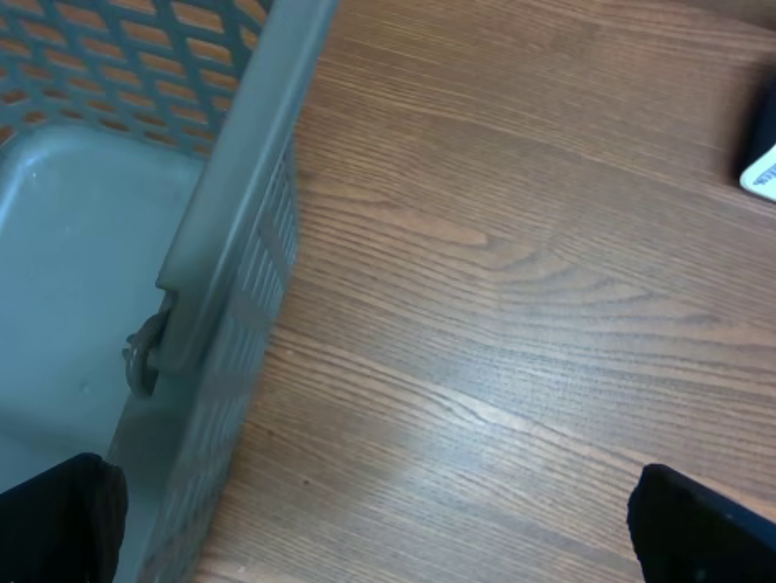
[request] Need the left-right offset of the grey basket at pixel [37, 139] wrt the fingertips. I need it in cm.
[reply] 25.0 centimetres to the left
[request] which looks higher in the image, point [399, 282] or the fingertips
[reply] point [399, 282]
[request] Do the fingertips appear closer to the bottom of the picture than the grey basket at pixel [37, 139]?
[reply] yes
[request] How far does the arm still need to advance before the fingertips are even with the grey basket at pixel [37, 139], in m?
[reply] roughly 0.337 metres
